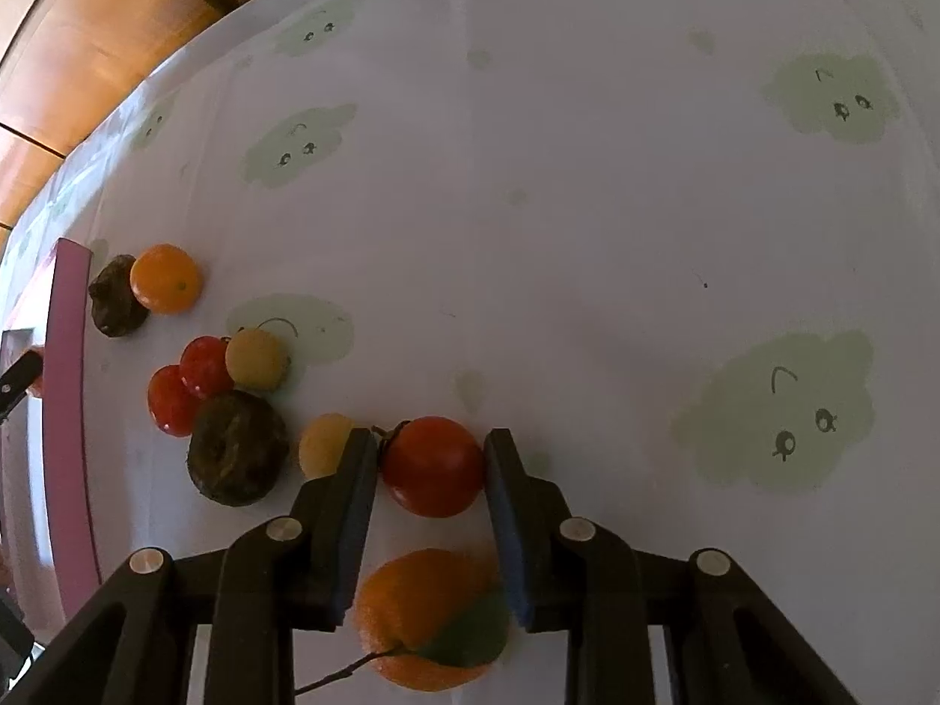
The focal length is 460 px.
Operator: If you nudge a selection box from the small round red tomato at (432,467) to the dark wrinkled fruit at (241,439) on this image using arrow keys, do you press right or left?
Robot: left
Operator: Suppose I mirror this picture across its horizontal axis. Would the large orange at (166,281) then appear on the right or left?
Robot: left
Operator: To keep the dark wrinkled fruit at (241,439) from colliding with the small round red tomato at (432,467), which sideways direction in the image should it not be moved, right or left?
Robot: right
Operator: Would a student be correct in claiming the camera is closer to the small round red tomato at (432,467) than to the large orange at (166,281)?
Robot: yes
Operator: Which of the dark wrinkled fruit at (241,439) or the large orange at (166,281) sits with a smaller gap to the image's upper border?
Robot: the large orange
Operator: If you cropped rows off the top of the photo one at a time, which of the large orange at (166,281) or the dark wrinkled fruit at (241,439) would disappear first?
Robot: the large orange
